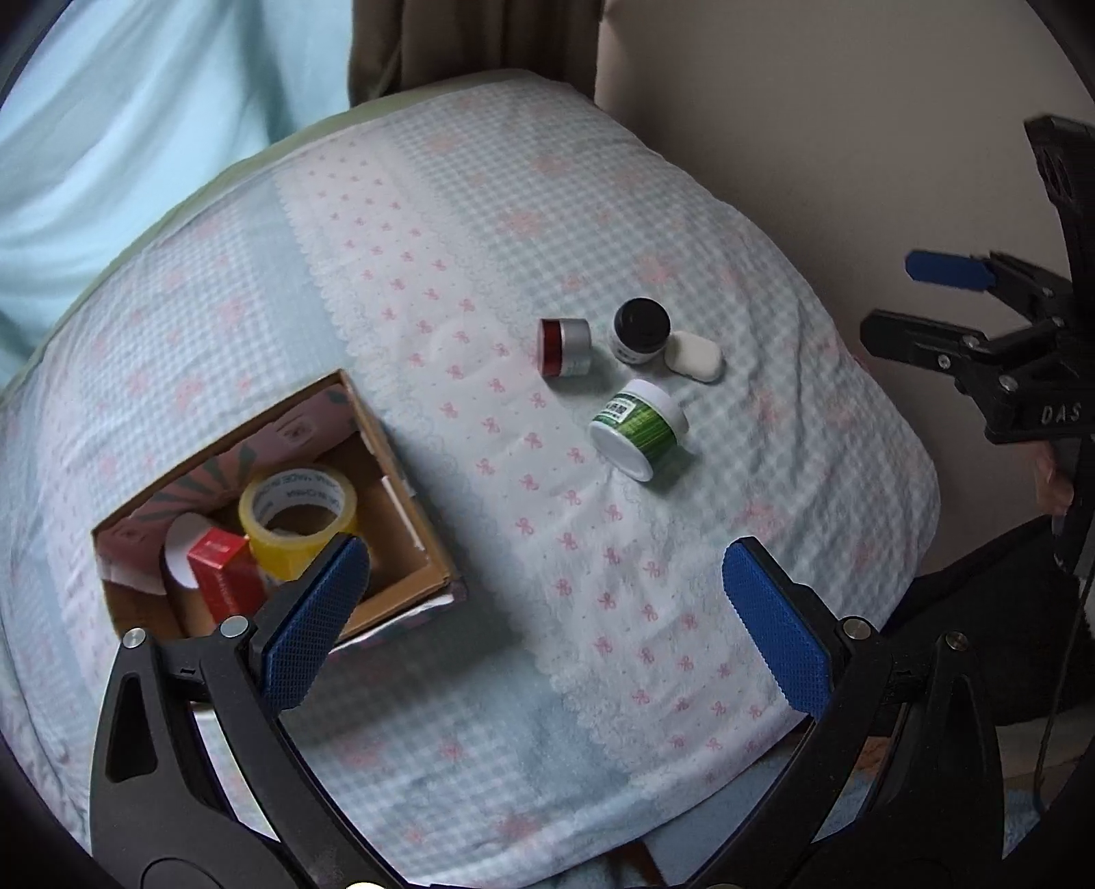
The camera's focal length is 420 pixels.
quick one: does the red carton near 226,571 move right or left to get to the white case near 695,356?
Right.
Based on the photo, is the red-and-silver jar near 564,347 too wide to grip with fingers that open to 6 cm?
Nope.
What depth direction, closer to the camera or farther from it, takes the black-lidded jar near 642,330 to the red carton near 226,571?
Closer.
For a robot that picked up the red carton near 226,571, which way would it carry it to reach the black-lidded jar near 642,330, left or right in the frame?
Right.
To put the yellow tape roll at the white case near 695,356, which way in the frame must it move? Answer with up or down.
Up.
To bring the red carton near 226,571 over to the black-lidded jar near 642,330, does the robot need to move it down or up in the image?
Up.
